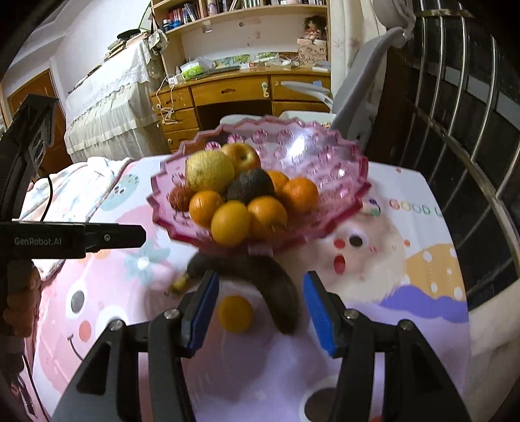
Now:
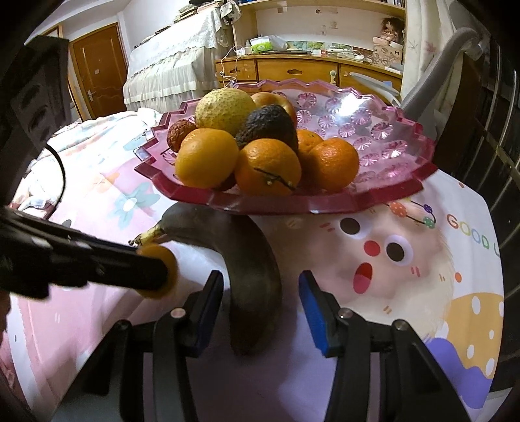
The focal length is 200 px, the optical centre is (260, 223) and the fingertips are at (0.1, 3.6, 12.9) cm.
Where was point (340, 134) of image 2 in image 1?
[293, 162]
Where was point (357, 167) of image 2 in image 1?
[317, 195]
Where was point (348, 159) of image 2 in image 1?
[310, 192]
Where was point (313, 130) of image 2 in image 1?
[273, 165]
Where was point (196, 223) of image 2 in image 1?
[223, 265]
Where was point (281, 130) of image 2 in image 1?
[266, 186]
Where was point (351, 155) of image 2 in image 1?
[311, 188]
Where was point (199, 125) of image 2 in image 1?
[195, 188]
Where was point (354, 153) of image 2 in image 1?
[313, 186]
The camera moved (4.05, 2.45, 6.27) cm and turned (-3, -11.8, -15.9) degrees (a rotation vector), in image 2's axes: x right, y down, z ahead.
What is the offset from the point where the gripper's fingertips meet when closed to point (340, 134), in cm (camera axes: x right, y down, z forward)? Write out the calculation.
Match in image 1: (293, 162)
Lens distortion: too large to triangulate
Depth ≈ 21.6 cm
Right of the camera ≈ 9.8 cm
Down from the camera ≈ -11.1 cm
From the fingertips = (right, down, depth) − fingertips = (9.8, -11.1, 21.6) − (0.1, 3.6, 12.9) = (9.7, -14.7, 8.7) cm
Would the fingertips close on that exact spot? no
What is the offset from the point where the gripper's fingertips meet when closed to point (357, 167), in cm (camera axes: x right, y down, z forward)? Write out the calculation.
Match in image 1: (317, 195)
Lens distortion: too large to triangulate
Depth ≈ 13.3 cm
Right of the camera ≈ 7.2 cm
Down from the camera ≈ -4.2 cm
From the fingertips = (right, down, depth) − fingertips = (7.2, -4.2, 13.3) − (0.1, 3.6, 12.9) = (7.1, -7.8, 0.4) cm
Would the fingertips close on that exact spot? no
